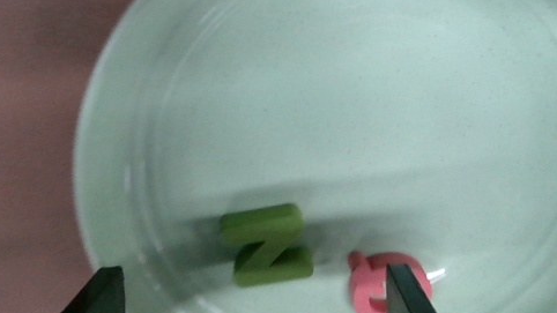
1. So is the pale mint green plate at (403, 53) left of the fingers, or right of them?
That's right.
